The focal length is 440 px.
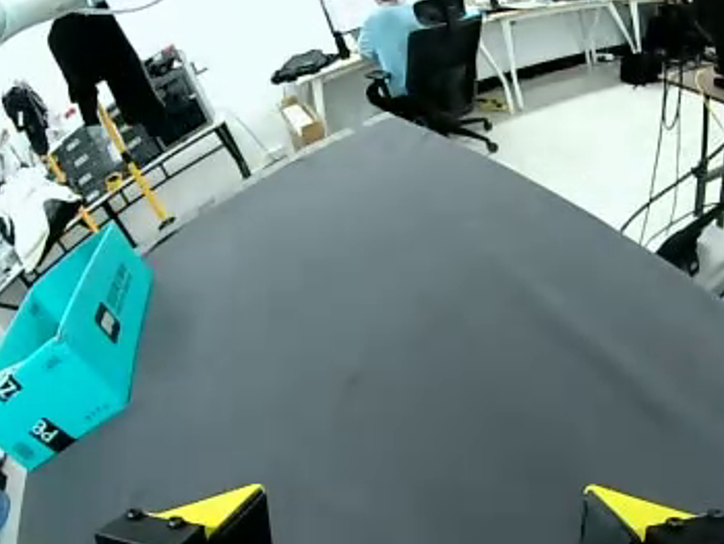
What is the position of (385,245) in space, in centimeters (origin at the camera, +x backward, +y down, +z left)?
(-61.7, -3.8, -3.3)

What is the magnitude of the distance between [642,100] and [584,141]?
0.94 m

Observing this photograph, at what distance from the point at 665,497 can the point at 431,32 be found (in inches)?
87.21

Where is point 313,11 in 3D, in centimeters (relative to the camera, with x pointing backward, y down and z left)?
(-284.3, -194.9, 42.6)

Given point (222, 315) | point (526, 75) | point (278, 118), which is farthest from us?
point (526, 75)

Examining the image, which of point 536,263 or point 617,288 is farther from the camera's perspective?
point 536,263

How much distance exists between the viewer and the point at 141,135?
8.366 feet

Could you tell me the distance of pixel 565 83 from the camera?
323.6 cm

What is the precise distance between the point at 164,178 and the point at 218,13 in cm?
132.6

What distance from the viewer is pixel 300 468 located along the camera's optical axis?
0.37 m

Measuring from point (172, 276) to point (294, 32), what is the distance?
271.5 centimetres

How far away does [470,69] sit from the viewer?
2307mm

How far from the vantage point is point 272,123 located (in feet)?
10.41

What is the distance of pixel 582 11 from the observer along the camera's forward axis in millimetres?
3285

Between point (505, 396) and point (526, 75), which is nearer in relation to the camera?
point (505, 396)

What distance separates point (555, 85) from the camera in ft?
10.71

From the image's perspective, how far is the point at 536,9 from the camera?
262.5cm

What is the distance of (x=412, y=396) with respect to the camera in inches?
15.47

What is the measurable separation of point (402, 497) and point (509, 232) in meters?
0.36

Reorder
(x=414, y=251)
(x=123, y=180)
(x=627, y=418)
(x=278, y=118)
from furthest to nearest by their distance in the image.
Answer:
(x=278, y=118), (x=123, y=180), (x=414, y=251), (x=627, y=418)

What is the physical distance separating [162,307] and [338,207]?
1.221ft

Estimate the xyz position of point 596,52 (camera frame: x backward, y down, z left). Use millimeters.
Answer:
(-3547, -2310, -2226)

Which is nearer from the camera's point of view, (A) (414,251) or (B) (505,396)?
(B) (505,396)
